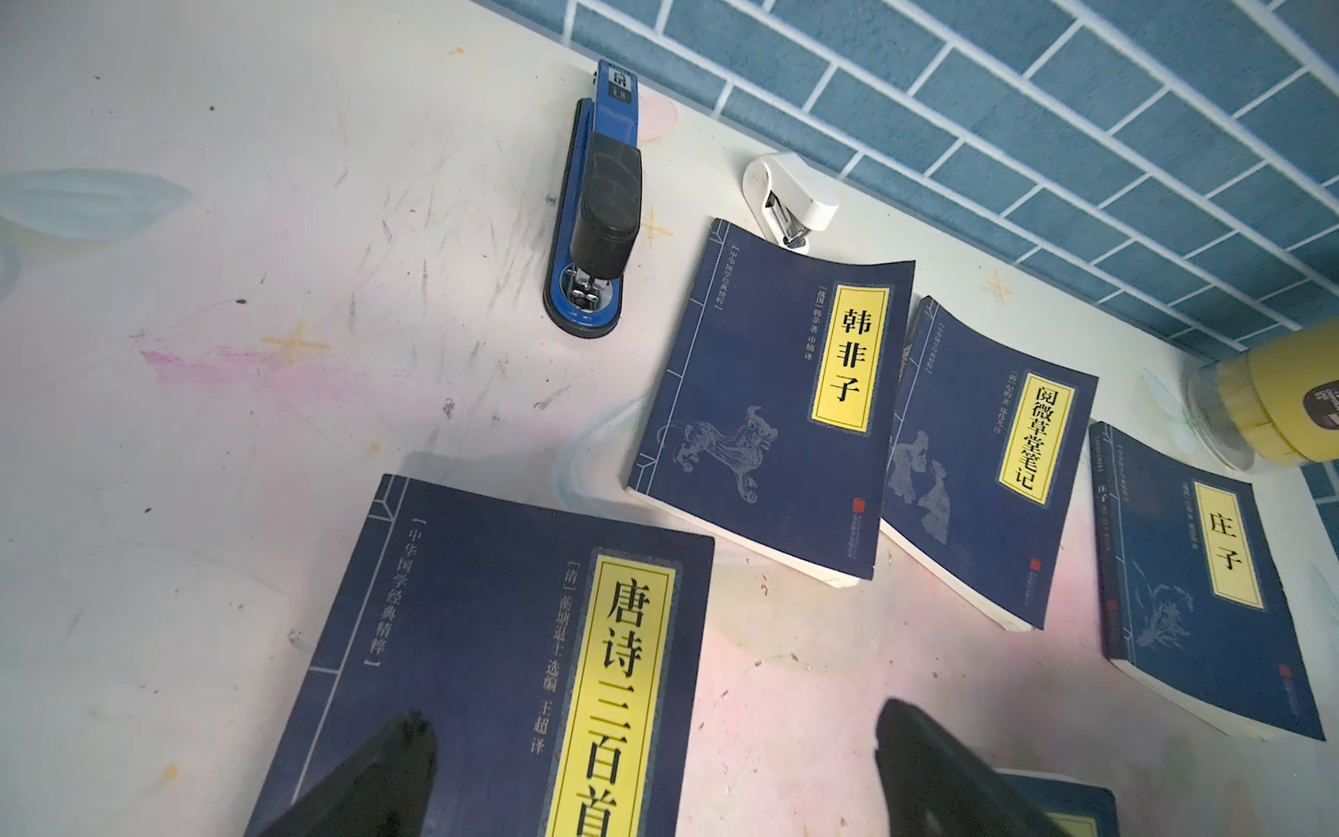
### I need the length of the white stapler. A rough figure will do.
0.07 m

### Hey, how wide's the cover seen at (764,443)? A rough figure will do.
0.13 m

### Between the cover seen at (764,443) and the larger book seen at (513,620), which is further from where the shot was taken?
The cover

